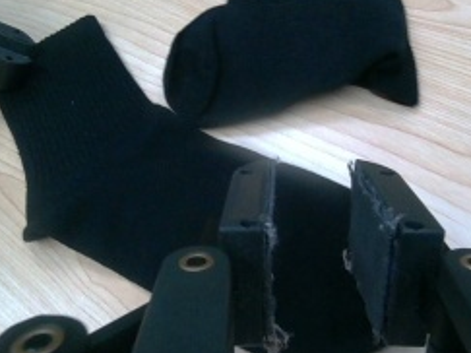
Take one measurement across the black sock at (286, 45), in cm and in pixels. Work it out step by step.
True span ≈ 12.9 cm
Edges: (169, 58), (406, 33)
Apparent span = √((406 - 169)² + (58 - 33)²) = 238 px
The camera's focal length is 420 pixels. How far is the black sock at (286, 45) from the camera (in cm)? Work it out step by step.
Depth = focal length × true span / apparent span = 420 × 12.9 / 238 = 22.8 cm
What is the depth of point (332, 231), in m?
0.178
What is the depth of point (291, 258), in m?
0.174
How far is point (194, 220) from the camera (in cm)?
19.3
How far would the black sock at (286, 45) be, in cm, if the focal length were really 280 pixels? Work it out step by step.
Depth = focal length × true span / apparent span = 280 × 12.9 / 238 = 15.2 cm
